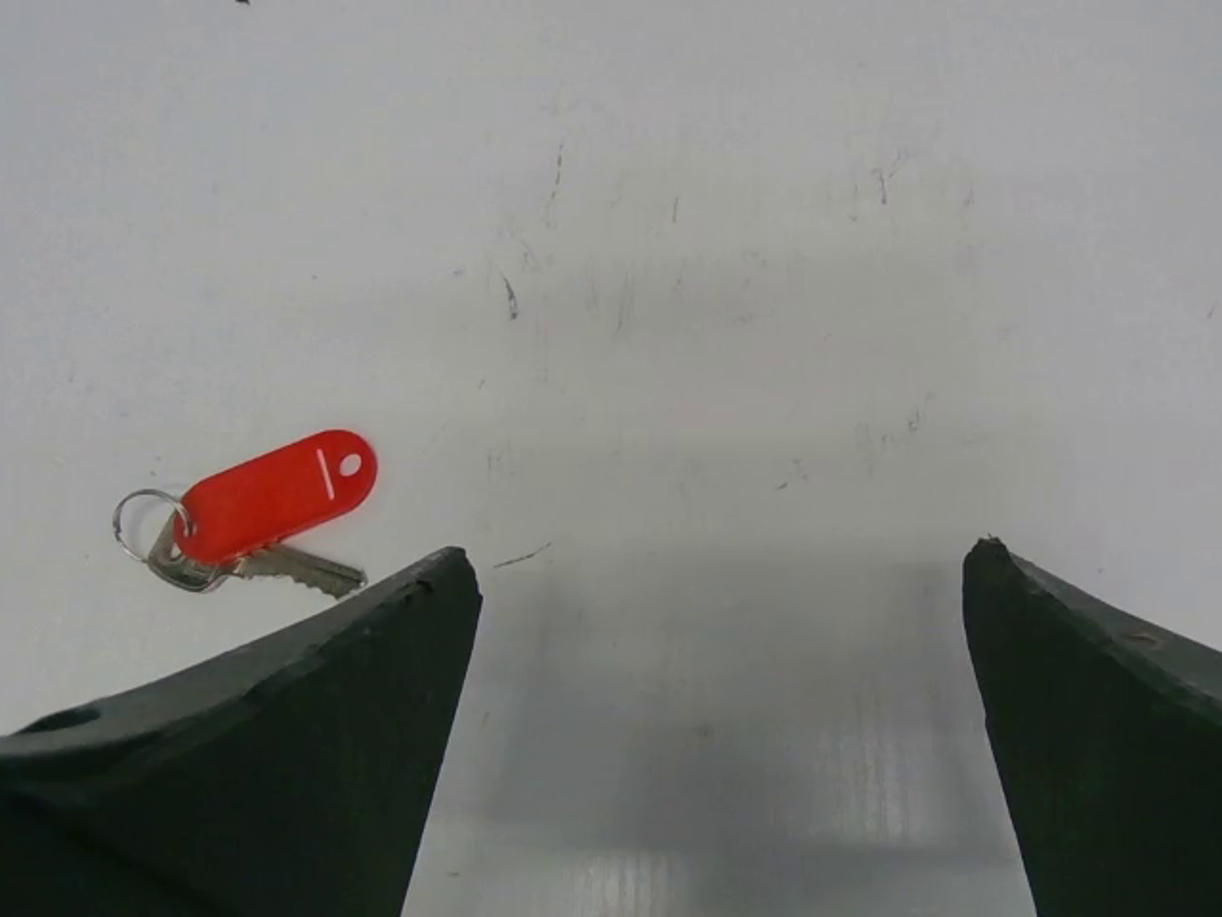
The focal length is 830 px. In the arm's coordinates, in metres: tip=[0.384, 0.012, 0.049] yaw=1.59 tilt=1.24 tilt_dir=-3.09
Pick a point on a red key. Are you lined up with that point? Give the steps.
Red key: pixel (273, 497)
Where the gripper would land, going straight down: (733, 602)
Gap right in the picture ≈ -0.108 m
Gap up in the picture ≈ 0.024 m
Picture right, in the arm's axes = (cos(yaw), sin(yaw)) = (cos(1.59), sin(1.59)) = (-0.019, 1.000)
Picture up, in the arm's axes = (-sin(yaw), cos(yaw)) = (-1.000, -0.019)
Move = gap right · picture right + gap up · picture up = -0.108 · (-0.019, 1.000) + 0.024 · (-1.000, -0.019) = (-0.022, -0.108) m
Goal = tip + move = (0.384, 0.012) + (-0.022, -0.108) = (0.362, -0.096) m
Length of the move = √((-0.022)² + (-0.108)²) = 0.110 m
Lined up (within 0.02 m)? 0.110 ≥ 0.02, so no
